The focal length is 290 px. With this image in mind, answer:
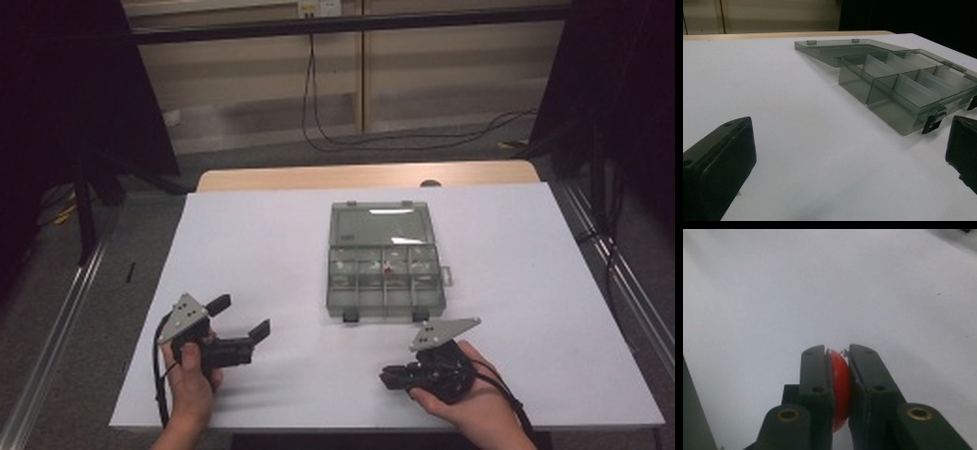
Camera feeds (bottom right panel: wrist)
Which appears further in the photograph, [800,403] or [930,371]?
[930,371]

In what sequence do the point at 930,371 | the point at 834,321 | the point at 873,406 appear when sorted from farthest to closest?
the point at 834,321 → the point at 930,371 → the point at 873,406

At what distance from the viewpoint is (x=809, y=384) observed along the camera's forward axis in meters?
0.079

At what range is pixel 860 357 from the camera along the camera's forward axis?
0.313 ft

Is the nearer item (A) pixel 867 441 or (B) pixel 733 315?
(A) pixel 867 441

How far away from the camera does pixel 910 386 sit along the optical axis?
0.127 meters

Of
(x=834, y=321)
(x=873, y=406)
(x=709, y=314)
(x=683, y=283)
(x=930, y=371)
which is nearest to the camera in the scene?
(x=873, y=406)

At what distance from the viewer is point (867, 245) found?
17.7 cm

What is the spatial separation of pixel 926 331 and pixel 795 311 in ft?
0.234

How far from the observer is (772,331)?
0.160 metres

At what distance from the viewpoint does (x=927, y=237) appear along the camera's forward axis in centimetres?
17.0

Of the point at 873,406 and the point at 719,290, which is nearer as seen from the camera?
the point at 873,406

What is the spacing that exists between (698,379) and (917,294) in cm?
12.7

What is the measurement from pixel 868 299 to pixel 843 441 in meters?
0.076

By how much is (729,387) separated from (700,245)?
132mm

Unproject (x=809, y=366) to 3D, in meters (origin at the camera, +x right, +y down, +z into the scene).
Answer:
(-0.007, 0.009, 0.090)

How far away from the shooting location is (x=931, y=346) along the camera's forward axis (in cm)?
13.5

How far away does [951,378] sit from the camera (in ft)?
0.411

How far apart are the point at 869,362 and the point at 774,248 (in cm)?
13.6

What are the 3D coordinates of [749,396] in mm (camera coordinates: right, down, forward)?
(-41, 29, 142)

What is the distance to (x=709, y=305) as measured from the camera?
183 millimetres

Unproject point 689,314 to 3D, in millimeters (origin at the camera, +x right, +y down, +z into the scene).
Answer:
(-93, -17, 183)
